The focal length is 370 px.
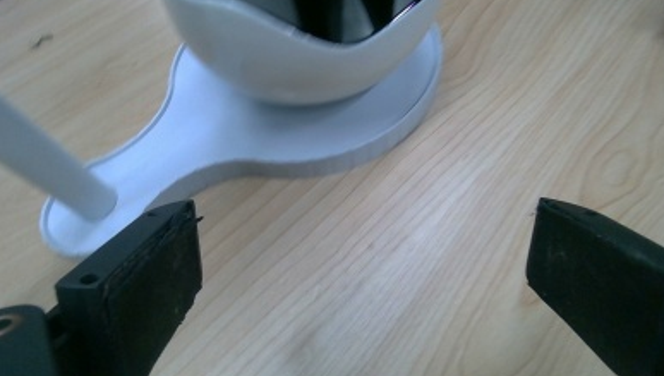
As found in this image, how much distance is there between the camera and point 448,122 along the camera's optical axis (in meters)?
0.21

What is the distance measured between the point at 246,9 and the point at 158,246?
9.7 centimetres

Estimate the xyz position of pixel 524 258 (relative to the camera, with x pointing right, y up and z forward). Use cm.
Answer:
(8.5, -3.1, 16.6)

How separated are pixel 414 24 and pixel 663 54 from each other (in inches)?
6.77

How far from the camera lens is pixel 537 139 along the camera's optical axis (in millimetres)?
199

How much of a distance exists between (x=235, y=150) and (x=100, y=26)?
0.20 meters

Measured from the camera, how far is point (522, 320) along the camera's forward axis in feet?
0.50

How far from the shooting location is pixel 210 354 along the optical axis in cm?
15.7

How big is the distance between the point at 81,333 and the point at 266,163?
0.14 m

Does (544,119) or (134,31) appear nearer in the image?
(544,119)

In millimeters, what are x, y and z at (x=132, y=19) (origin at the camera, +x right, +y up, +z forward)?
(-158, 134, 293)

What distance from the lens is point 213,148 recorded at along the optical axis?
201mm

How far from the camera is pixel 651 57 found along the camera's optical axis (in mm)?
222

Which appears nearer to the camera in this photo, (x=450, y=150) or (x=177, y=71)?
(x=450, y=150)

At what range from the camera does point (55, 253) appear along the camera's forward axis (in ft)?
0.62

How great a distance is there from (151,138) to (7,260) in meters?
0.10

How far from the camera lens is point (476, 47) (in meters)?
0.24

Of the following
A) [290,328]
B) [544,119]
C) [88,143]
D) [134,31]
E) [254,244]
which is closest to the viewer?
[290,328]

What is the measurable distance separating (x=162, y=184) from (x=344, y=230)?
0.10 m

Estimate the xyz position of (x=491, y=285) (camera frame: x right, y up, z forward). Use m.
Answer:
(0.069, -0.042, 0.162)

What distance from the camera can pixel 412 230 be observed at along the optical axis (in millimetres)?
178

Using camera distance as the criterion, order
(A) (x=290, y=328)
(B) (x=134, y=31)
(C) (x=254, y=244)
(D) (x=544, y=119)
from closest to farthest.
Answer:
1. (A) (x=290, y=328)
2. (C) (x=254, y=244)
3. (D) (x=544, y=119)
4. (B) (x=134, y=31)

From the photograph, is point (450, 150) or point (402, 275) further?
point (450, 150)
